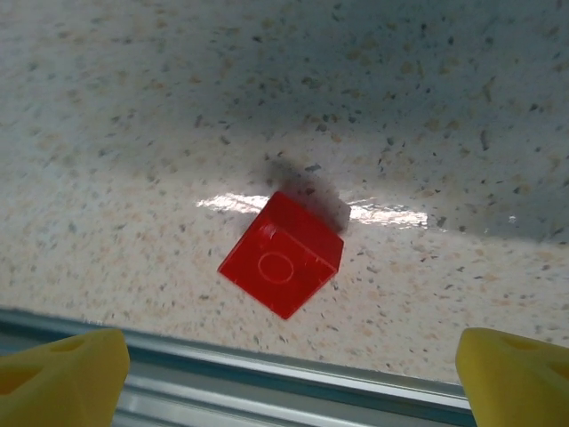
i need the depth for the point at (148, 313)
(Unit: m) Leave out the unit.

0.183

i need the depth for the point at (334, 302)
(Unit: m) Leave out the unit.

0.148

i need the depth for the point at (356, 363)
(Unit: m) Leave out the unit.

0.161

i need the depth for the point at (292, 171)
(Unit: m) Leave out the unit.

0.126

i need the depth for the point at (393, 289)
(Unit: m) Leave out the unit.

0.138

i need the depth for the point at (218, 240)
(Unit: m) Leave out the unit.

0.149

